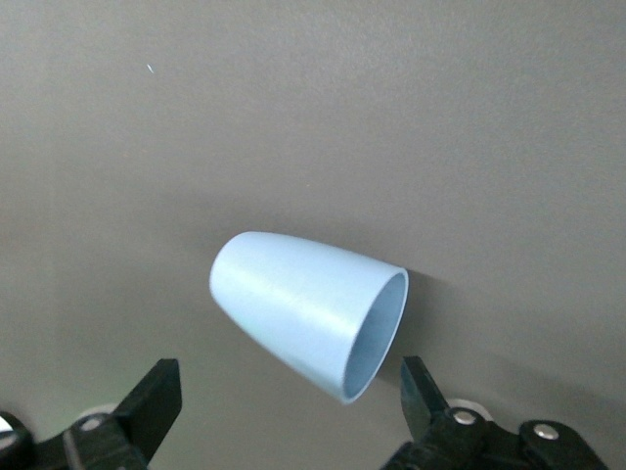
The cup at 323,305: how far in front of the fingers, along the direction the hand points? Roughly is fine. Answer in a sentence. Looking down the gripper's axis, the fingertips are behind the cup at 323,305 by 2 centimetres.
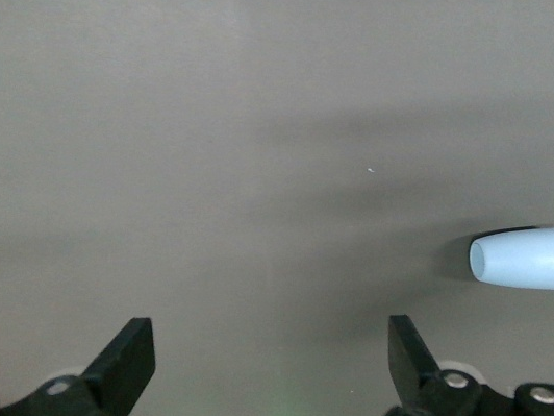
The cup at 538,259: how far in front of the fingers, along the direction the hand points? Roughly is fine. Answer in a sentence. Looking down the gripper's axis, the fingertips are behind the cup at 538,259 by 31 centimetres.
